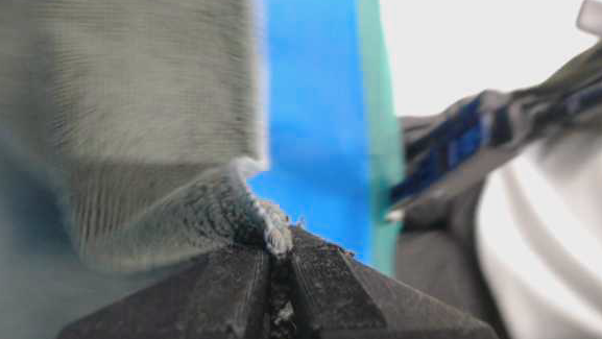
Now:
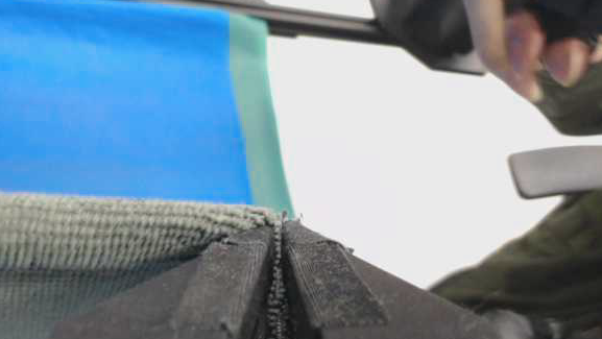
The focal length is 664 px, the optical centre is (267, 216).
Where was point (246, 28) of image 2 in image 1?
out of view
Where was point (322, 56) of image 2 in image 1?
out of view
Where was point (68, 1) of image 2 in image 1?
out of view
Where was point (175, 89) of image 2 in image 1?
out of view
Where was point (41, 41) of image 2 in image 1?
out of view
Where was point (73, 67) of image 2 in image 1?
out of view
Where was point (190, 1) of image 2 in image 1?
out of view
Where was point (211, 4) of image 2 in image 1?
out of view
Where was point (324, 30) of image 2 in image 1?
out of view
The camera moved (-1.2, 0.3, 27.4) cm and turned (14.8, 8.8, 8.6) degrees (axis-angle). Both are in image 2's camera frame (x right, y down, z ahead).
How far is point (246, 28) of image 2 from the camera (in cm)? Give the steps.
Same point in image 1: out of view, so can't triangulate
Depth ~ 57.5 cm
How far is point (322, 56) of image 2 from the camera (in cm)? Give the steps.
Same point in image 1: out of view, so can't triangulate
Depth ~ 61.8 cm
